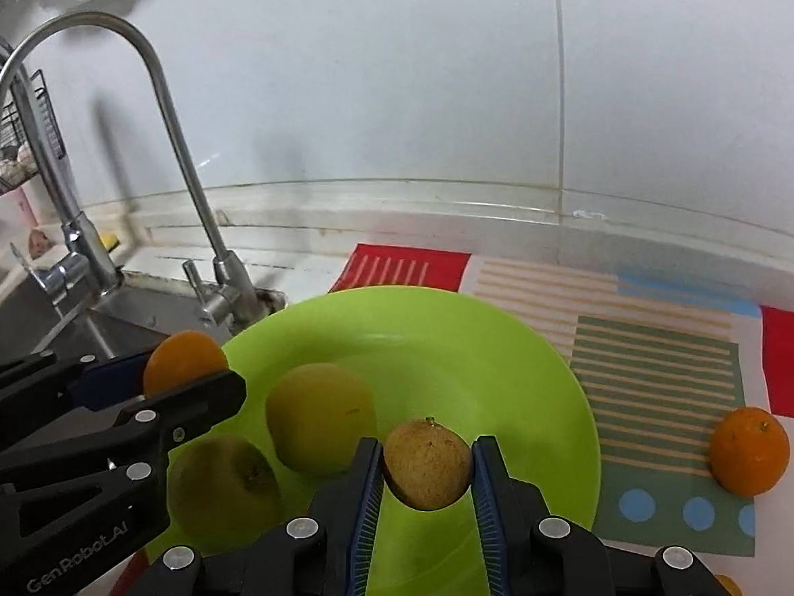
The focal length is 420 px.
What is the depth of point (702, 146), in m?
0.19
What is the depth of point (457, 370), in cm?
21.3
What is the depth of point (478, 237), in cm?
28.1
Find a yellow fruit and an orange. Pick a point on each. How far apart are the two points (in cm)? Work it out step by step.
Yellow fruit: at (320, 406), depth: about 16.1 cm
Orange: at (750, 443), depth: about 13.5 cm
Offset in the image plane: about 18.2 cm
Depth offset = 16.1 - 13.5 = 2.6 cm
Straight-line distance = sqrt(offset in the image plane^2 + depth offset^2) = sqrt(18.2^2 + 2.6^2) = 18.4 cm
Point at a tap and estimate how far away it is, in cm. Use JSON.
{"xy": [234, 302], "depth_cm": 28.3}
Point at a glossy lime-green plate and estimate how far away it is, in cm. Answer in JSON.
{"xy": [448, 357], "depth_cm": 22.0}
